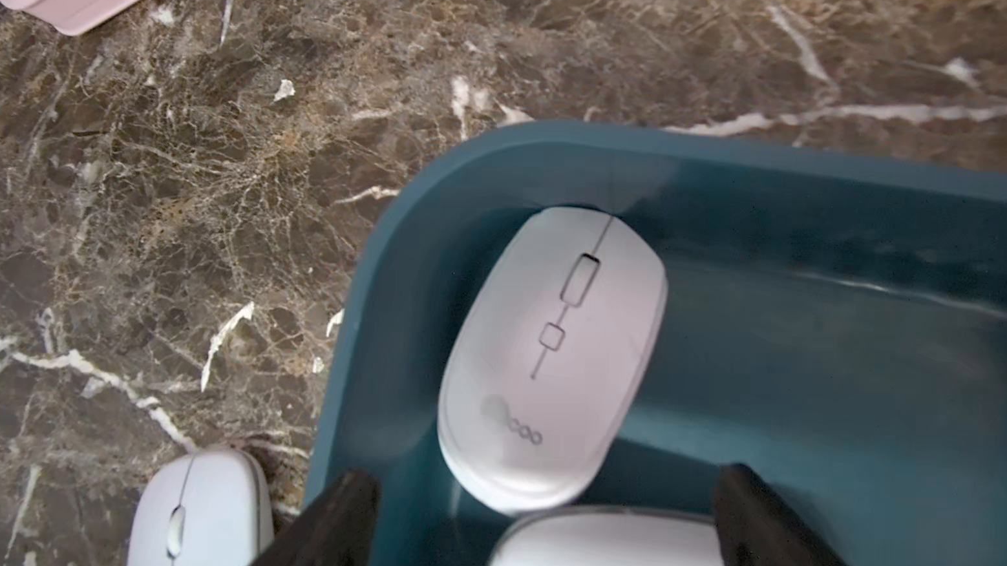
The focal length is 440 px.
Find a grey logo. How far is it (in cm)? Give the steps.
Position in the image: (496, 413)
Endpoints: (483, 400), (542, 439)
Apparent span = sqrt((542 - 483)**2 + (439 - 400)**2) = 71 px
Real span ~ 2.1 cm
Distance = focal length * real span / apparent span = 440 * 2.1 / 71 = 13.0 cm
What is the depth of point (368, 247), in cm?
11.0
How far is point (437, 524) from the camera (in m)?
0.156
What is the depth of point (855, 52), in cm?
15.5
